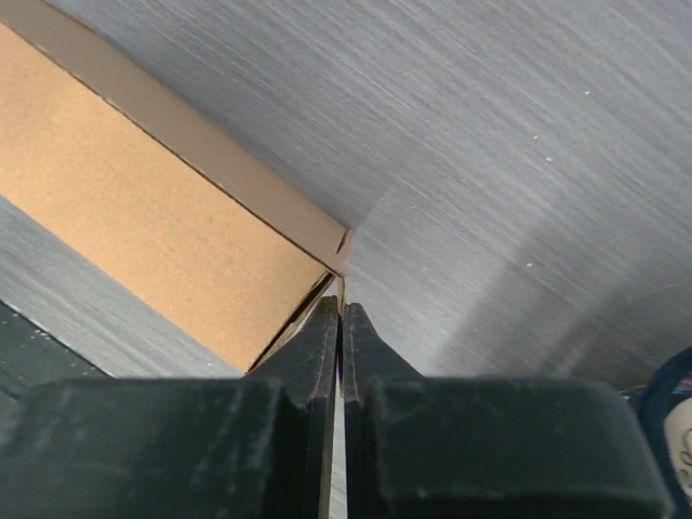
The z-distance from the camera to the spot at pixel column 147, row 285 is 0.17 metres.
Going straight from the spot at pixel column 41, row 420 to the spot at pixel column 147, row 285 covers 0.15 metres.
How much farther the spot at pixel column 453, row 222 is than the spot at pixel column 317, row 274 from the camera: 0.19 metres.
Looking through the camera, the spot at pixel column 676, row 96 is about 0.36 metres away.
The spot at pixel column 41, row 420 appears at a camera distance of 0.03 metres.
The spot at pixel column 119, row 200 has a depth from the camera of 0.17 metres.
